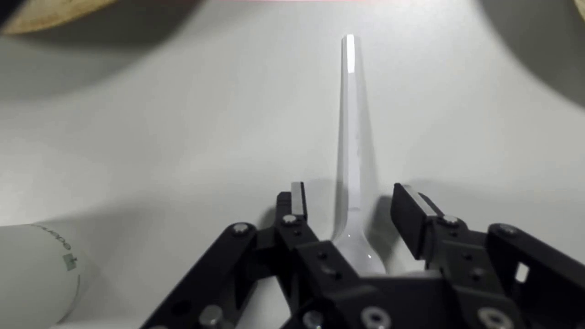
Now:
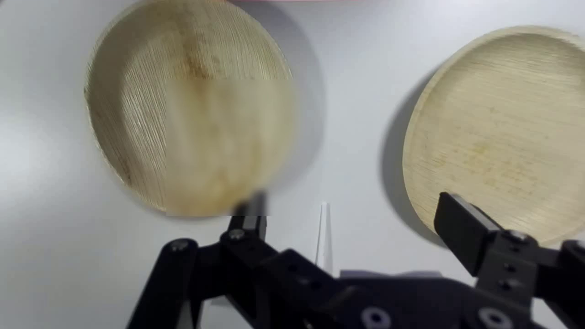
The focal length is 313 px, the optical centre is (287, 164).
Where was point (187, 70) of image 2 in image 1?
out of view
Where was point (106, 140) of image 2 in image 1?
out of view
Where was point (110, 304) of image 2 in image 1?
out of view
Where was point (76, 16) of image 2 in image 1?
out of view
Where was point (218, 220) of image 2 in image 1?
[99, 98]
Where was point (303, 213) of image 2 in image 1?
[302, 67]
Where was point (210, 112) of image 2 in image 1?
out of view
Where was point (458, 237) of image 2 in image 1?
on the gripper
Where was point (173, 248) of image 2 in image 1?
on the gripper
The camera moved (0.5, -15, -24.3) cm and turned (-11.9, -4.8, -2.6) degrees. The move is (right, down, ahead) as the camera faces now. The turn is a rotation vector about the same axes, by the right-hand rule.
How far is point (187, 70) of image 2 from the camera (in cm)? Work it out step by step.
Same point in image 1: out of view, so can't triangulate
Depth ≈ 37.3 cm
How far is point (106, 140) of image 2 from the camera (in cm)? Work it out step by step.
Same point in image 1: out of view, so can't triangulate
Depth ≈ 38.5 cm
